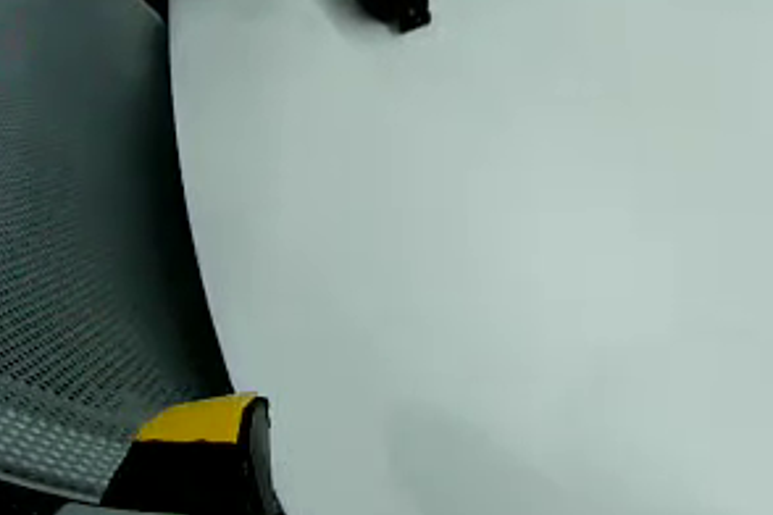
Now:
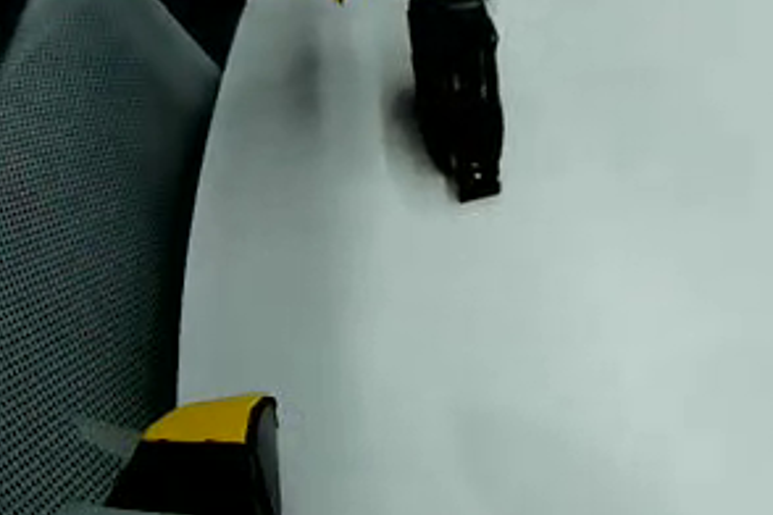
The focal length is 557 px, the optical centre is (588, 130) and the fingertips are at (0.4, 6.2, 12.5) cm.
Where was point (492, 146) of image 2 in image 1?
out of view
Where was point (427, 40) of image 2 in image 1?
out of view
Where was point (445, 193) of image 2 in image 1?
[387, 30]
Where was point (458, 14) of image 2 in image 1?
out of view
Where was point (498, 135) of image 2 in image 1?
out of view
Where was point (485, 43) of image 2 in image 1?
out of view
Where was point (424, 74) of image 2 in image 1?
out of view
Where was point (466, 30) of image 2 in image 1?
out of view
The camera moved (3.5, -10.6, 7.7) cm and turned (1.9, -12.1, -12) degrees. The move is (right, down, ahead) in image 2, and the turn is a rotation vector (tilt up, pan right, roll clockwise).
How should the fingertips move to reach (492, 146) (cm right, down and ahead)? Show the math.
Same point in image 1: out of view, so can't triangulate
Estimated depth ≈ 30.4 cm
Right of the camera = (x - centre x) × depth / focal length = (492 - 588) × 30.4 / 557 = -5.2 cm
Down from the camera = (y - centre y) × depth / focal length = (146 - 130) × 30.4 / 557 = 0.9 cm
From the fingertips = (right, down, depth) - fingertips = (-5.2, 0.9, 30.4) - (0.4, 6.2, 12.5) = (-5.6, -5.3, 17.9) cm
Is that point where the fingertips would close? no
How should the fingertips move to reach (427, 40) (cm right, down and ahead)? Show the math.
Same point in image 1: out of view, so can't triangulate
Estimated depth ≈ 29.0 cm
Right of the camera ≈ -8.7 cm
Down from the camera ≈ -4.9 cm
From the fingertips = (right, down, depth) - fingertips = (-8.7, -4.9, 29.0) - (0.4, 6.2, 12.5) = (-9.1, -11.1, 16.5) cm
Is that point where the fingertips would close? no
